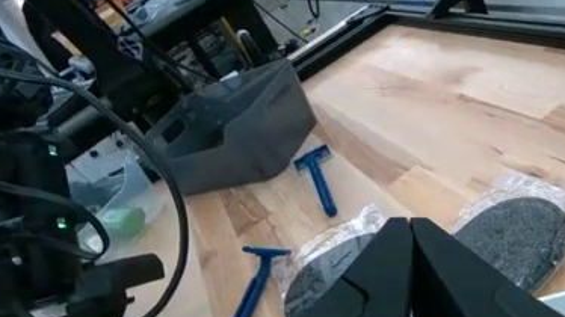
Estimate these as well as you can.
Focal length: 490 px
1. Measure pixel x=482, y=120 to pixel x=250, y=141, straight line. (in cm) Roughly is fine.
Approximately 24 centimetres.
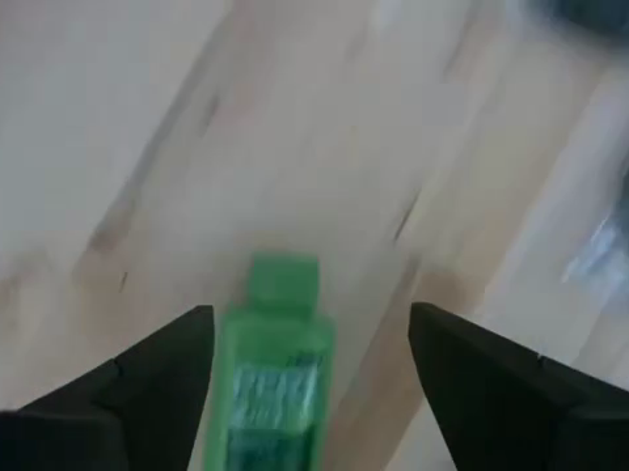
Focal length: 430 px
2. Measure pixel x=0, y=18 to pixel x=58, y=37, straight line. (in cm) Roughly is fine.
Approximately 2 centimetres.
